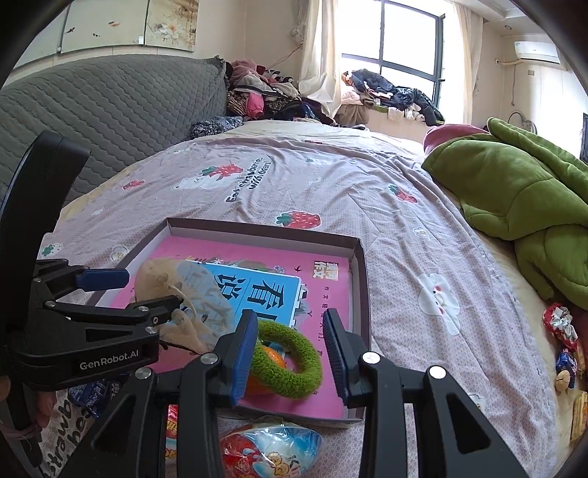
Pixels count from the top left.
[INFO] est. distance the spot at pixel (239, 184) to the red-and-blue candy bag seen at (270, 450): 48.0 centimeters
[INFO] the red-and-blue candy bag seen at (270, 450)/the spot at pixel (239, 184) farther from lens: the spot at pixel (239, 184)
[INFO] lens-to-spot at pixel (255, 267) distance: 28.2 centimeters
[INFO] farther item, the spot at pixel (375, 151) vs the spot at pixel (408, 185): the spot at pixel (375, 151)
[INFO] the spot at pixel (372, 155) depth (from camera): 68.0 centimeters
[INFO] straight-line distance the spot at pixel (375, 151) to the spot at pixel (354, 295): 74.5 centimeters
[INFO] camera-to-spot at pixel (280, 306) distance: 23.6 centimeters
